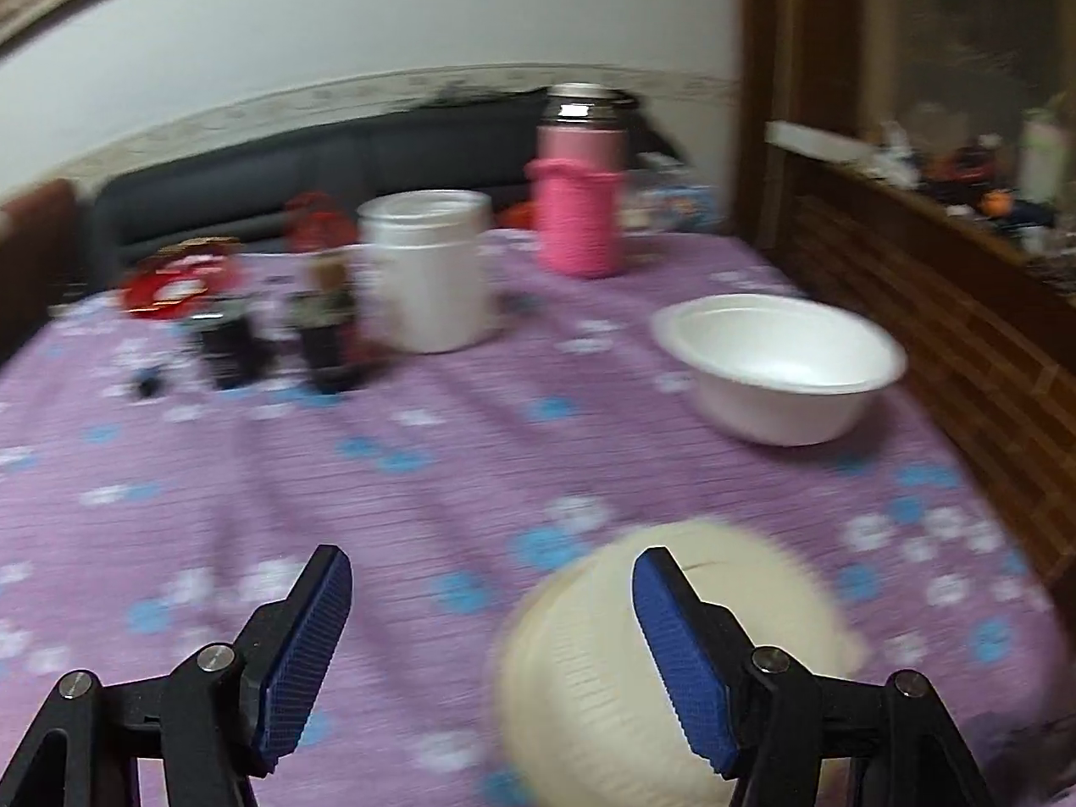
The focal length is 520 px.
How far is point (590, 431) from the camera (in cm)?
30.5
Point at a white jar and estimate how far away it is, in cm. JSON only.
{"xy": [420, 239], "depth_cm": 33.3}
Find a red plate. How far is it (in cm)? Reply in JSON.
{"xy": [194, 269], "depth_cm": 55.9}
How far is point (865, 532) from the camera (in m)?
0.23
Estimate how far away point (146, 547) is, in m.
0.24
